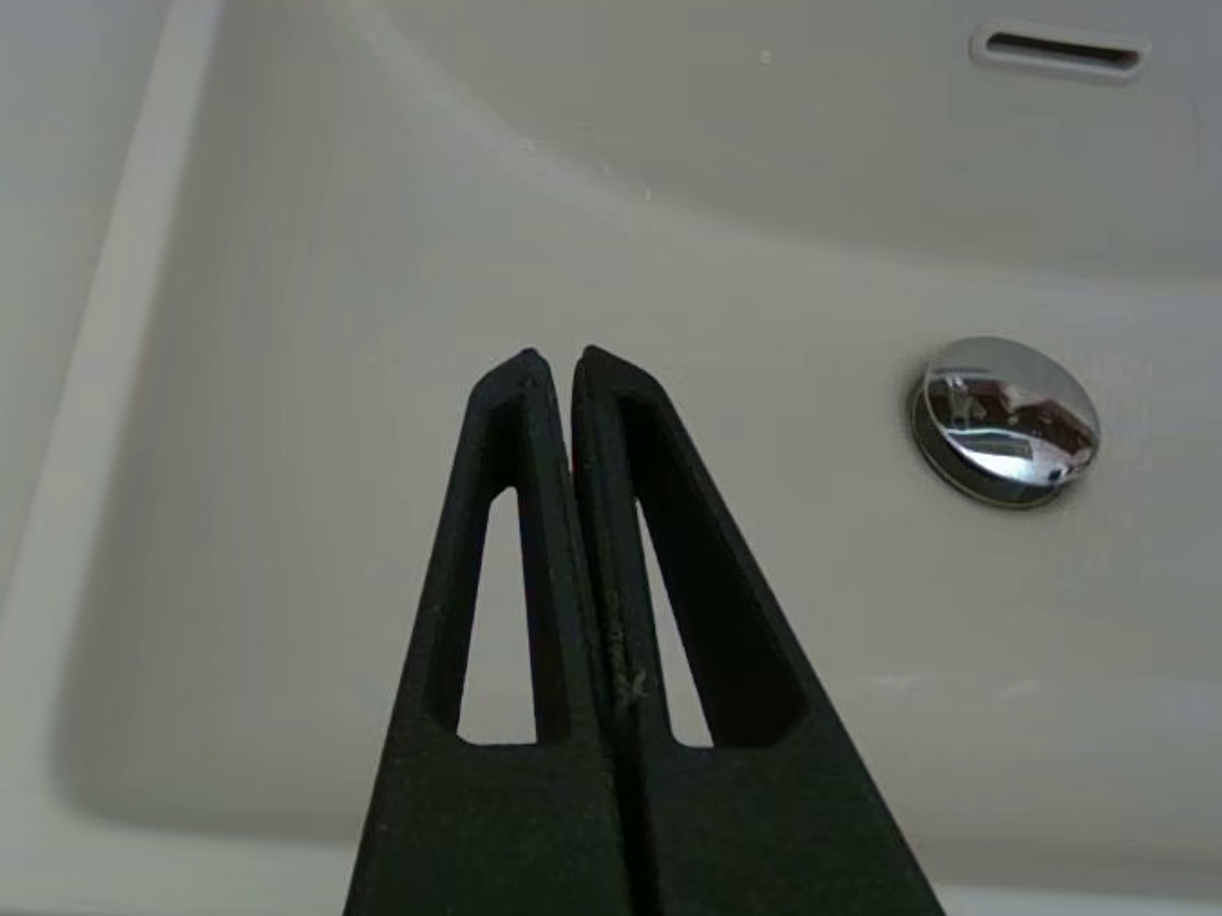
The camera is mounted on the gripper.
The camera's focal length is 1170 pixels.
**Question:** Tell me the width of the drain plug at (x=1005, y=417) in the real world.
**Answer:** 6.8 cm.

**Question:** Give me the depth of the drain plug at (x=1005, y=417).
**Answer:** 43.7 cm.

